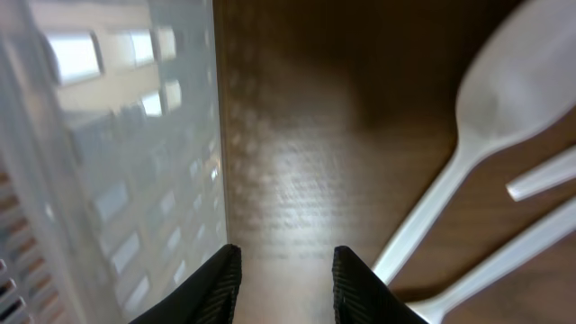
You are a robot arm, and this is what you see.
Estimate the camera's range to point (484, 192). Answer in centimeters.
12.9
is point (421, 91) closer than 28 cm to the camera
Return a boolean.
true
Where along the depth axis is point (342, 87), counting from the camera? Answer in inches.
4.7
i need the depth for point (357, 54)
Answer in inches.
4.4
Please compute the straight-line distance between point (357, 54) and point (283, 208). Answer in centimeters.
7.9
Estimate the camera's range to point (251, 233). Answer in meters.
0.157
